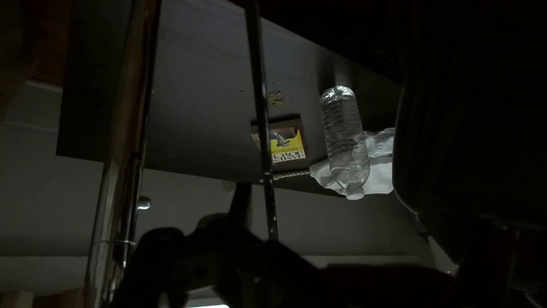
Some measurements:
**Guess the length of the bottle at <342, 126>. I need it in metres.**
My estimate is 0.193 m.

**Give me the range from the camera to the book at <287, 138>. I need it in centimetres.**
Maybe 65.2 cm.

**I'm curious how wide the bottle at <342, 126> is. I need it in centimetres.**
Just about 6.1 cm.

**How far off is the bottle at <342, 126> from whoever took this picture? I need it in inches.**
That's 19.6 in.

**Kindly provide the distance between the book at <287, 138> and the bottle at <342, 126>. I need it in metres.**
Roughly 0.175 m in a straight line.

